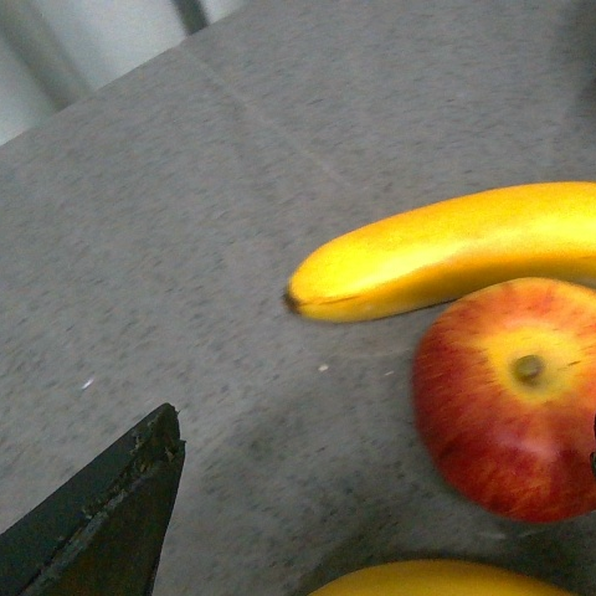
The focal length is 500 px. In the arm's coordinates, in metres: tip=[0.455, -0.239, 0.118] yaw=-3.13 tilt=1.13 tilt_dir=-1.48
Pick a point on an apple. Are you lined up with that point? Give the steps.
Apple: at (515, 365)
Spot straight below the gripper: (394, 509)
Gap right in the image: about 0.036 m
Gap up in the image: about 0.022 m
Image right, in the arm's axes = (cos(yaw), sin(yaw)) = (cos(-3.13), sin(-3.13)) = (-1.000, -0.012)
Image up, in the arm's axes = (-sin(yaw), cos(yaw)) = (0.012, -1.000)
Move = gap right * image right + gap up * image up = 0.036 * (-1.000, -0.012) + 0.022 * (0.012, -1.000) = (-0.036, -0.022) m
Goal = tip + move = (0.455, -0.239) + (-0.036, -0.022) = (0.419, -0.261) m
Length of the move = sqrt((-0.036)^2 + (-0.022)^2) = 0.042 m
Lined up (within 0.02 m)? 0.042 >= 0.02, so no
